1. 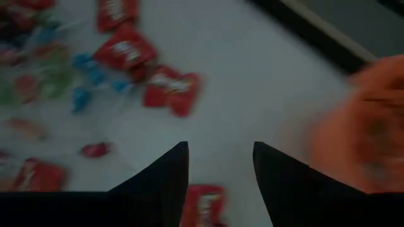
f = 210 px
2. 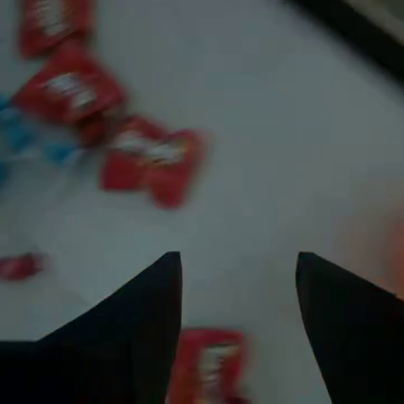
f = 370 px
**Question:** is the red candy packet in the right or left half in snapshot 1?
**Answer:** left

